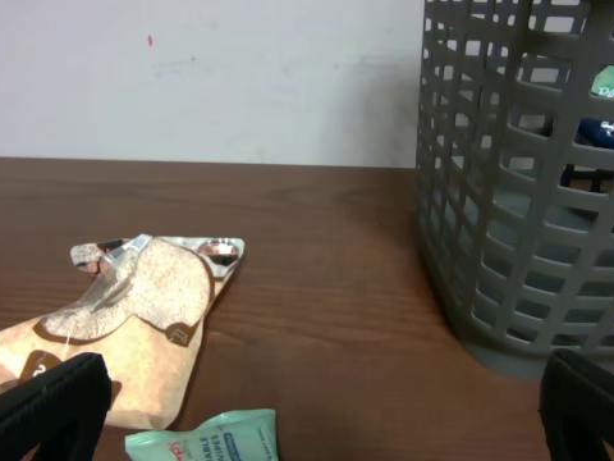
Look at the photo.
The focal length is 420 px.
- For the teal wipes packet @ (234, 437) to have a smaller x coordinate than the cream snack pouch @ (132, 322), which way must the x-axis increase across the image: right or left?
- left
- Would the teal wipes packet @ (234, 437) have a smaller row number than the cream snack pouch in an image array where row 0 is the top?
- no
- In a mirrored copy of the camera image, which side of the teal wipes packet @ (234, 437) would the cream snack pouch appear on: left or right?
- right
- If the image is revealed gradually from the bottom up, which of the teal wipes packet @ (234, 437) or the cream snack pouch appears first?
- the teal wipes packet
